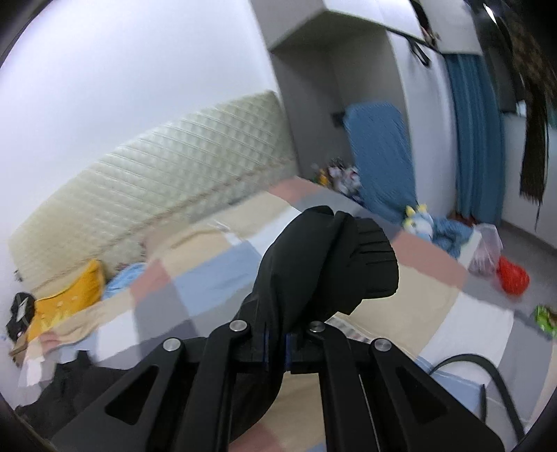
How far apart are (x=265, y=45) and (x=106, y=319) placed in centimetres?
134.8

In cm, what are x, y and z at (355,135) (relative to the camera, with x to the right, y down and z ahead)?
(26.1, -31.1, 62.4)

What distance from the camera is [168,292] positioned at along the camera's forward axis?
0.558m

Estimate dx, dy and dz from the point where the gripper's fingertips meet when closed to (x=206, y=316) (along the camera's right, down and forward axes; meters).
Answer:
(-0.174, 0.178, 0.349)

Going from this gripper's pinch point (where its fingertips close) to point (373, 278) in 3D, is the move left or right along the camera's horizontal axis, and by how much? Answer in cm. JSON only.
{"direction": "right", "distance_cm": 4.7}

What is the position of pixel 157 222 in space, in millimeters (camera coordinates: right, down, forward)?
(-522, -31, 836)

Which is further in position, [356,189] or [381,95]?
[356,189]

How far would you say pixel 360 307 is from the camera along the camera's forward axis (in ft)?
1.305

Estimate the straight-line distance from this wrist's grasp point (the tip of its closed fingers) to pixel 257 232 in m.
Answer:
0.537

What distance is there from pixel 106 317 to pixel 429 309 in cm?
92.8

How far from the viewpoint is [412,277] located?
16.00 inches

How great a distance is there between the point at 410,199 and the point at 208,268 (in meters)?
0.846

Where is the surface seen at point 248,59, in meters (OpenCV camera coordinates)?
(-0.144, -0.869, 0.836)

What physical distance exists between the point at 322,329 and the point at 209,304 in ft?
1.634

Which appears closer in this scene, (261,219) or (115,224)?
(261,219)

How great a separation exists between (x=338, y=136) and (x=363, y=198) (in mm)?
581

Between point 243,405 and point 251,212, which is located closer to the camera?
point 243,405

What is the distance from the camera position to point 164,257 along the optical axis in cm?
63.3

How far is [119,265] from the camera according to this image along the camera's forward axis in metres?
0.803

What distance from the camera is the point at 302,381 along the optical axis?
0.970 ft

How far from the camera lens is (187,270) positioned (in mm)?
599

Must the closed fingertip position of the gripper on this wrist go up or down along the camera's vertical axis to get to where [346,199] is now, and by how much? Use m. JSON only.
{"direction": "up", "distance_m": 0.138}

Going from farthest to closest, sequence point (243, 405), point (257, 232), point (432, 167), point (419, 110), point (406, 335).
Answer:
point (432, 167)
point (419, 110)
point (257, 232)
point (406, 335)
point (243, 405)

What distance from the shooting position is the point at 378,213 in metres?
0.744

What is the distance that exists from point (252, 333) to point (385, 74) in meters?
1.082

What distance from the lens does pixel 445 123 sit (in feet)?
2.811

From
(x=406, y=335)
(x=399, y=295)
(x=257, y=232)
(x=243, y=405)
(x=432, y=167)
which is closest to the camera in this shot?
(x=243, y=405)
